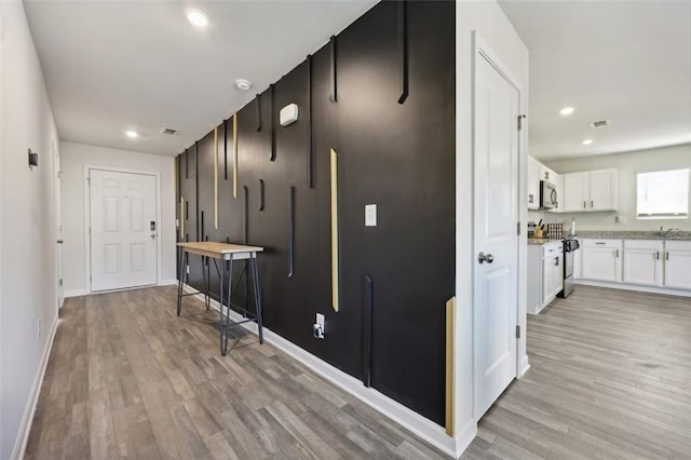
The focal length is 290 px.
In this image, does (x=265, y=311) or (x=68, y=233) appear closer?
(x=265, y=311)

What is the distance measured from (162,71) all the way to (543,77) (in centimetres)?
333

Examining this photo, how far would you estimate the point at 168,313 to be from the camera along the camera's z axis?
11.6 feet

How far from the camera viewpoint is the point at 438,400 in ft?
4.68

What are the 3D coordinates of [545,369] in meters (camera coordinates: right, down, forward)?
(1.49, 1.04, 2.16)

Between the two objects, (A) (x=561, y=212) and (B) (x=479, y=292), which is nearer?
(B) (x=479, y=292)

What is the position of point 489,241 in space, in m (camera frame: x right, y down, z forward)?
(0.81, 0.06, 1.62)

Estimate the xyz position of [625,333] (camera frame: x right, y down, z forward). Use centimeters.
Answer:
(277, 102, 286)

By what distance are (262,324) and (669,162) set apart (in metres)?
6.78

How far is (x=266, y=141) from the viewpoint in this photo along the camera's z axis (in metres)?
2.73

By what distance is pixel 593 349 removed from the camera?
2.50m

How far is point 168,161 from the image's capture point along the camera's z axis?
17.4 ft

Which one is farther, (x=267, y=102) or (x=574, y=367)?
(x=267, y=102)

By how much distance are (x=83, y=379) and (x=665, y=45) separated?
4.85 meters

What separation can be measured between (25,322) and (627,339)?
15.2 ft

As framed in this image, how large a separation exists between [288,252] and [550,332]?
106 inches

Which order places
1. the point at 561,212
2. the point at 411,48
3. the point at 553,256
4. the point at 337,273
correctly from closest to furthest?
the point at 411,48 → the point at 337,273 → the point at 553,256 → the point at 561,212

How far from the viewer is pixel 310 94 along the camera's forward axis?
2.20 meters

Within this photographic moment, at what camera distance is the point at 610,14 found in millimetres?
1829

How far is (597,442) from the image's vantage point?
144cm

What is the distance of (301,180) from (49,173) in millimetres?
2638

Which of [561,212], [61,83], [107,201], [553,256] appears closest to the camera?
[61,83]

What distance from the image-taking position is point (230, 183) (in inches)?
133
